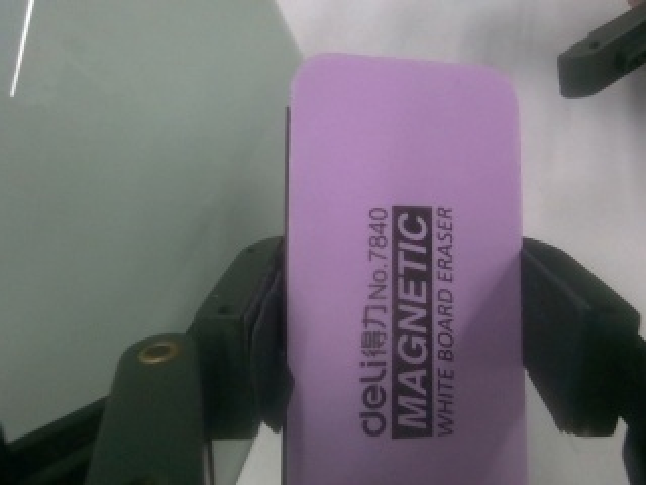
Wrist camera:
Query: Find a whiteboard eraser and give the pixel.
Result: (402, 273)
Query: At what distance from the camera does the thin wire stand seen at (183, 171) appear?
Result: I can't tell, because I don't see any thin wire stand.
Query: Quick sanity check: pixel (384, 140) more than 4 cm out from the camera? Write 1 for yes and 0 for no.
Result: 1
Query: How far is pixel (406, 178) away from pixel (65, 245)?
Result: 7 cm
